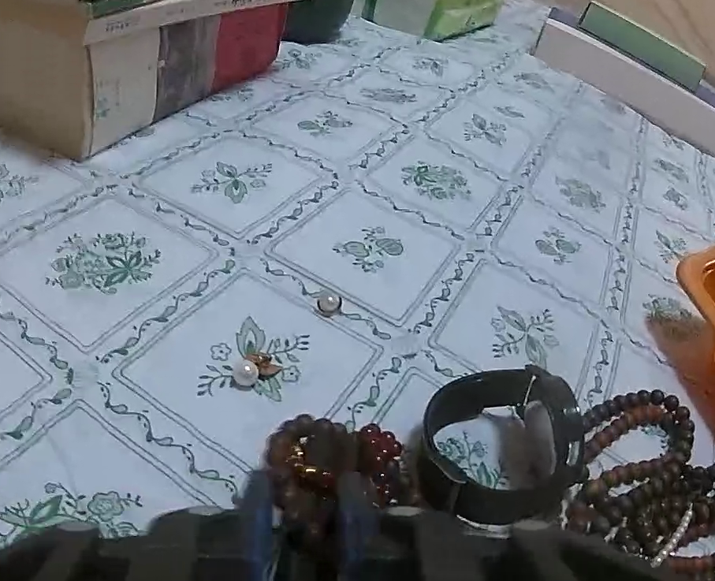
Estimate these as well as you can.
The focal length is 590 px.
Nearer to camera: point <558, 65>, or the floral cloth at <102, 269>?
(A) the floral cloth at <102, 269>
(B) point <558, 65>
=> A
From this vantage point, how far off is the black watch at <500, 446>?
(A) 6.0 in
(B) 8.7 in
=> B
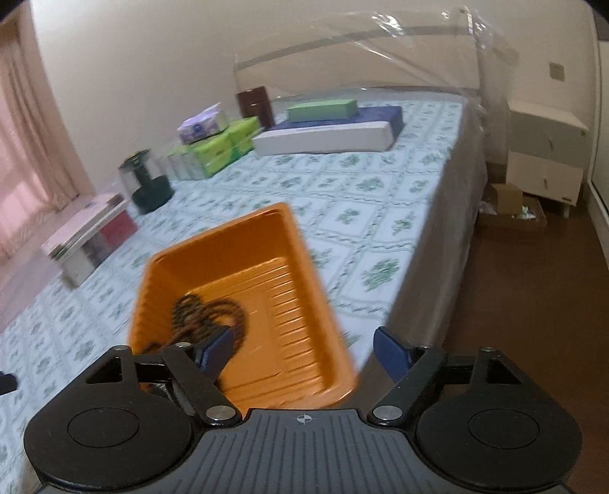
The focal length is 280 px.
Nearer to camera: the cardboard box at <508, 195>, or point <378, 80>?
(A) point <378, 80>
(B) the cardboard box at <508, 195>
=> B
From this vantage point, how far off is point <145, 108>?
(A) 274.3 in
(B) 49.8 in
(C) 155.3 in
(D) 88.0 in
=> B
